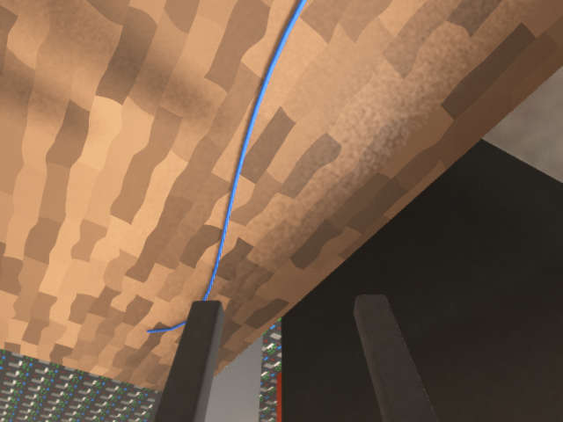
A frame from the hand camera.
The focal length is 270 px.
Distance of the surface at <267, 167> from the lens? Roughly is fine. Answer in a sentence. The depth is 20 cm.
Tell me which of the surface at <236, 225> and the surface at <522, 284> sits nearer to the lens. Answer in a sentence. The surface at <236, 225> is closest.
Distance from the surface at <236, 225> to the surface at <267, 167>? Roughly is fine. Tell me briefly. Close to 6 cm.
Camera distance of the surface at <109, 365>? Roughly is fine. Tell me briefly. 35 cm from the camera.
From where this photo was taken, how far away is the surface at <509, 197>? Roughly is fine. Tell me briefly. Roughly 33 cm from the viewpoint.
